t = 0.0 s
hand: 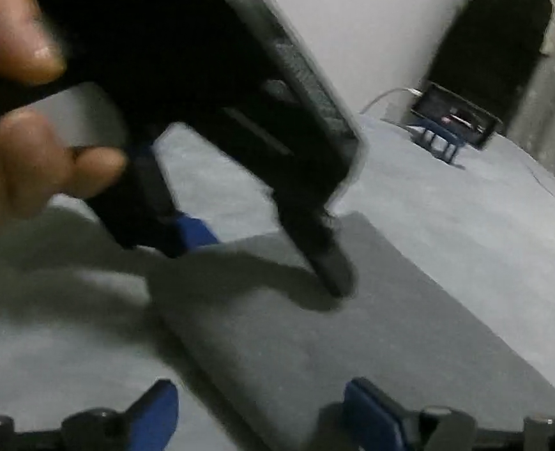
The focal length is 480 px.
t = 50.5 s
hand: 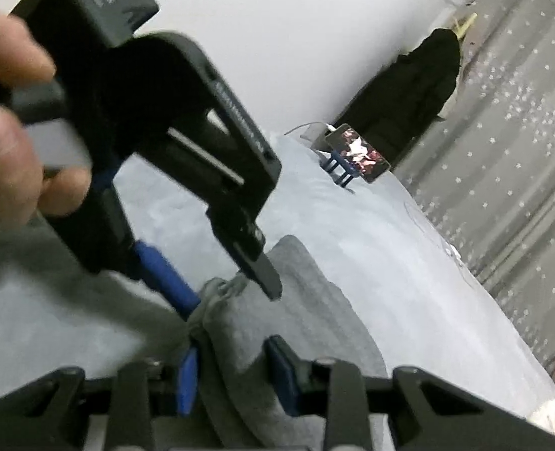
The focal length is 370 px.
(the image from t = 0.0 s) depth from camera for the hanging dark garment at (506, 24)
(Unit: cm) In camera coordinates, the hanging dark garment at (506, 24) has a depth of 179.3 centimetres.
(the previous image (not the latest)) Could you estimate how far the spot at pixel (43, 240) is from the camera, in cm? The spot at pixel (43, 240) lies at roughly 19.8 centimetres from the camera.
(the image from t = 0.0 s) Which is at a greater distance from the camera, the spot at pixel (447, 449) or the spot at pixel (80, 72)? Between the spot at pixel (447, 449) and the spot at pixel (80, 72), the greater distance from the camera belongs to the spot at pixel (80, 72).
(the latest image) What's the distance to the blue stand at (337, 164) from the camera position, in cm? Measured from the camera, the blue stand at (337, 164) is 91.3 centimetres away.
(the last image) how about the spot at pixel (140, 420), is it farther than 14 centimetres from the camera no
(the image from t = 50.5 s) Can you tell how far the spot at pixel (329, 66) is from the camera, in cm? From where the picture was taken, the spot at pixel (329, 66) is about 184.2 centimetres away.
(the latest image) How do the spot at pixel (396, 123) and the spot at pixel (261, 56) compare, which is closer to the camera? Of the spot at pixel (396, 123) and the spot at pixel (261, 56), the lower depth value goes to the spot at pixel (261, 56).
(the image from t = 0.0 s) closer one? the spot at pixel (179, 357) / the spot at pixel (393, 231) When the spot at pixel (179, 357) and the spot at pixel (393, 231) are compared by distance to the camera, the closer is the spot at pixel (179, 357).
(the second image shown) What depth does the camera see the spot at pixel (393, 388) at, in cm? Seen from the camera, the spot at pixel (393, 388) lies at a depth of 8.4 centimetres.
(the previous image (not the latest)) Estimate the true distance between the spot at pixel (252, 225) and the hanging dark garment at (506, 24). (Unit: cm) distance from the spot at pixel (252, 225) to the hanging dark garment at (506, 24) is roughly 203.8 centimetres
